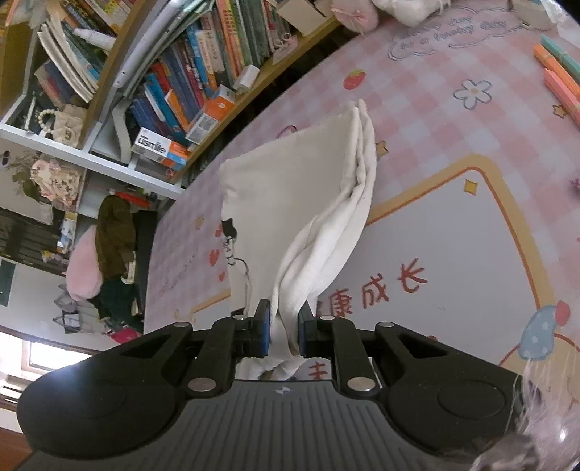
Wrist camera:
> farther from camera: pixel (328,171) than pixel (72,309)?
nope
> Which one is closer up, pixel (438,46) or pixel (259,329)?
pixel (259,329)
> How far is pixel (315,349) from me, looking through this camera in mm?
95 mm
